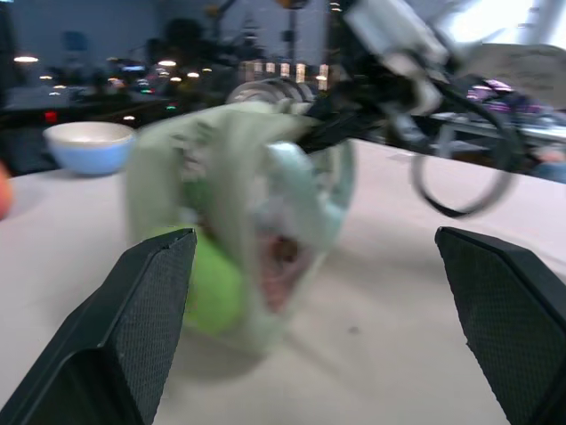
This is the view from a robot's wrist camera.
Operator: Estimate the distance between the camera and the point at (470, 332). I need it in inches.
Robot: 3 inches
